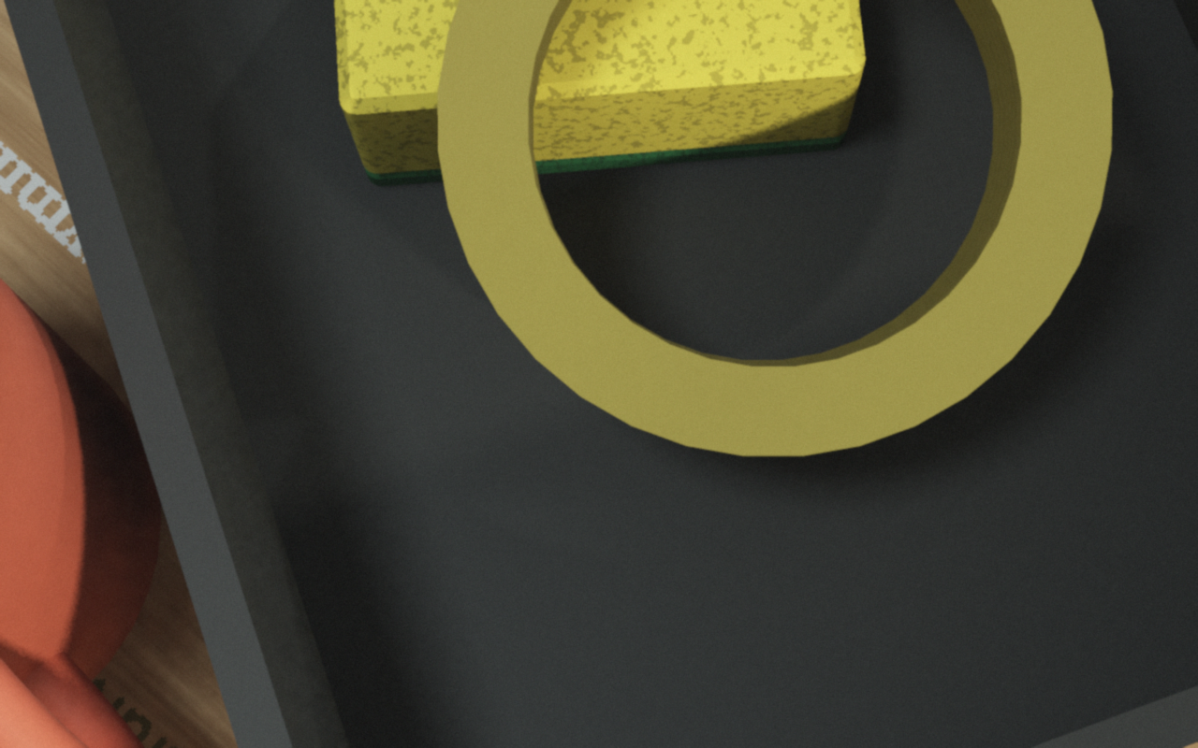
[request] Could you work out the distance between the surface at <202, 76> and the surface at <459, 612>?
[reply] 11.1 centimetres
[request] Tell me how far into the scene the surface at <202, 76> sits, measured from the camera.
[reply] 39.3 centimetres
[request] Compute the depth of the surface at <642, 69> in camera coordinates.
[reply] 35.0 centimetres
